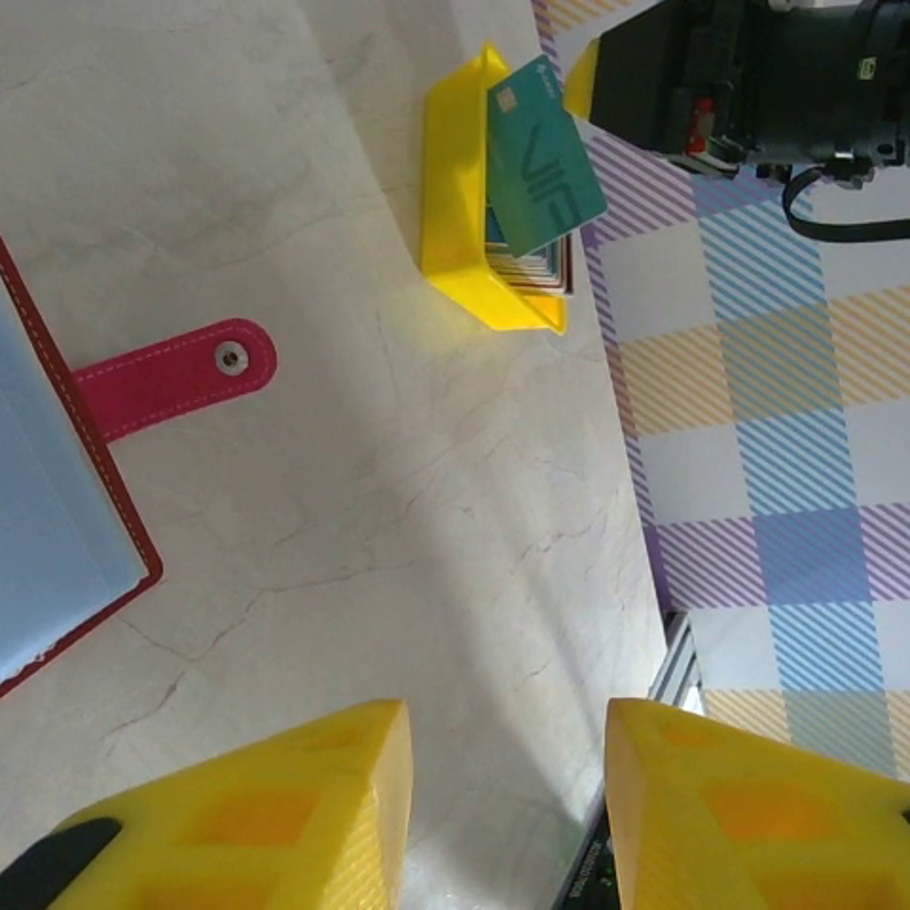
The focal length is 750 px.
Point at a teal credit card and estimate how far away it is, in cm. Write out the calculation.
Position in the image: (543, 188)
Opposite edges: (501, 84), (560, 234)
Size in pixels = √((560 - 501)² + (234 - 84)²) = 161 px
Actual size ≈ 8.0 cm
Distance from the camera = focal length · actual size / size in pixels = 750 · 8.0 / 161 = 37.3 cm
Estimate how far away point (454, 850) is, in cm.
33.3
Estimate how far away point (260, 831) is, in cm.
6.9
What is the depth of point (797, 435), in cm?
63.2
